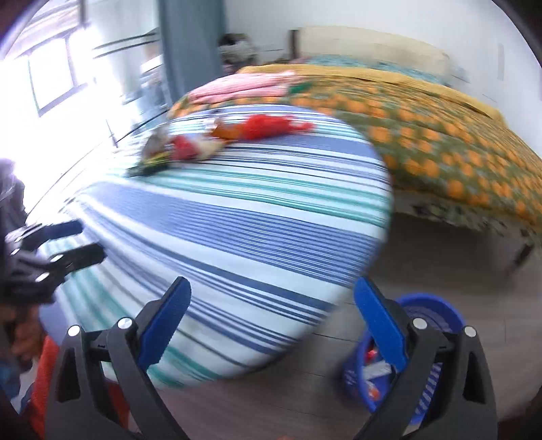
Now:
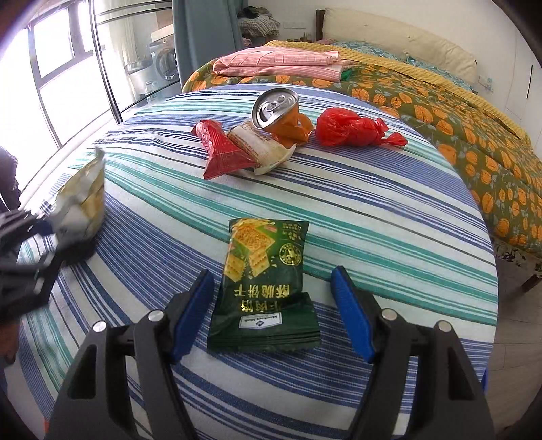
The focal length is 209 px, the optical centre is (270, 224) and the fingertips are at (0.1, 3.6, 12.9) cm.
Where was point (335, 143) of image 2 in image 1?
[253, 136]
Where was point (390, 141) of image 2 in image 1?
[300, 129]
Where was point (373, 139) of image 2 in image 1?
[284, 129]
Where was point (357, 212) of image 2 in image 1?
[253, 167]
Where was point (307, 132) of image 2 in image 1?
[235, 133]
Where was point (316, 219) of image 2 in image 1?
[224, 173]
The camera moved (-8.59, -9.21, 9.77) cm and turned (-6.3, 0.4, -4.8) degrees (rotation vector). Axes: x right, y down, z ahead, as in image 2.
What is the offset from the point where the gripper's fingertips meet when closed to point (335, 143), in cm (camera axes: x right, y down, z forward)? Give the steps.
Match in image 1: (253, 136)
Lens distortion: too large to triangulate
Depth ≈ 20.1 cm
Right of the camera ≈ 6.8 cm
Down from the camera ≈ -8.6 cm
From the fingertips = (right, down, depth) − fingertips = (6.8, -8.6, 20.1) − (0.1, 3.6, 12.9) = (6.7, -12.2, 7.2) cm
Between the fingers? no
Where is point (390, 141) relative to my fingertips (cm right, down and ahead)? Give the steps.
Match in image 1: (300, 129)
Lens distortion: too large to triangulate
Depth ≈ 21.1 cm
Right of the camera ≈ 14.7 cm
Down from the camera ≈ -10.1 cm
From the fingertips = (right, down, depth) − fingertips = (14.7, -10.1, 21.1) − (0.1, 3.6, 12.9) = (14.6, -13.7, 8.2) cm
Between the fingers? no
